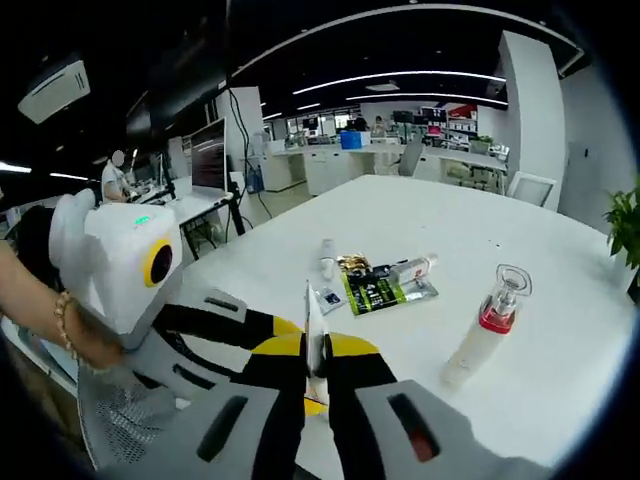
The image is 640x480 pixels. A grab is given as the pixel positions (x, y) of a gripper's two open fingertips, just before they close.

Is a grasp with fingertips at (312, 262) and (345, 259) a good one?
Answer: Yes

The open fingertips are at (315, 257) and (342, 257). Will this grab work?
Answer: Yes

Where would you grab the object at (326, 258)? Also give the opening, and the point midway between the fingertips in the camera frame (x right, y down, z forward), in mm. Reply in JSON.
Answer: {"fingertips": [[318, 261], [339, 260]], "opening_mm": 48, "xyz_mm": [24, 45, 457]}

